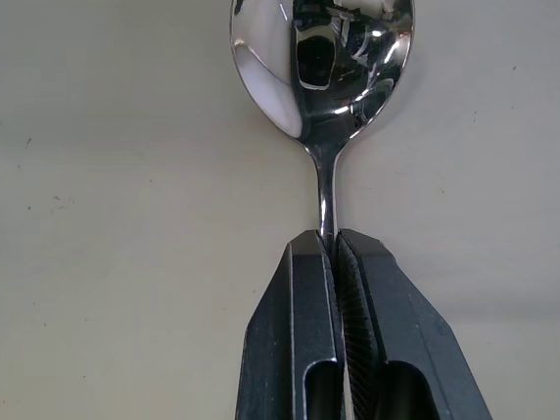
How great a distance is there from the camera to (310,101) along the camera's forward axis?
0.328 feet

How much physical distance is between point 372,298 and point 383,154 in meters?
0.052

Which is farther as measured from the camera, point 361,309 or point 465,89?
point 465,89

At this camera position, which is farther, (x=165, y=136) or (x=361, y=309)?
(x=165, y=136)

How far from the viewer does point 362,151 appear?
10.8 cm

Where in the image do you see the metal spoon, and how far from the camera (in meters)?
(325, 54), 0.099 meters

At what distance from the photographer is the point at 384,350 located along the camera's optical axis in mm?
59

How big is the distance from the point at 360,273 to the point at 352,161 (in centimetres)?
4.3

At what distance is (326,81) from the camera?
0.328 ft

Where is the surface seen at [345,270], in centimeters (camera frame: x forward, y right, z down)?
(8.1, 1.4, 1.3)

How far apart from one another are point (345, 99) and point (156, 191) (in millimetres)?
58

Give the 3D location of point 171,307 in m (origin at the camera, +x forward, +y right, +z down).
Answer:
(0.105, -0.030, 0.027)

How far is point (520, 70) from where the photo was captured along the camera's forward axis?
106mm

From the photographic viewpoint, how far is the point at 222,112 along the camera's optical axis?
0.110 meters

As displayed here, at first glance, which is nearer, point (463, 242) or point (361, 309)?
point (361, 309)

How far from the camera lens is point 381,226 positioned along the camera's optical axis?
0.105 meters

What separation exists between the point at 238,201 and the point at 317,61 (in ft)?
0.139

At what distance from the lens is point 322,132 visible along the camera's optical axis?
10.0 centimetres
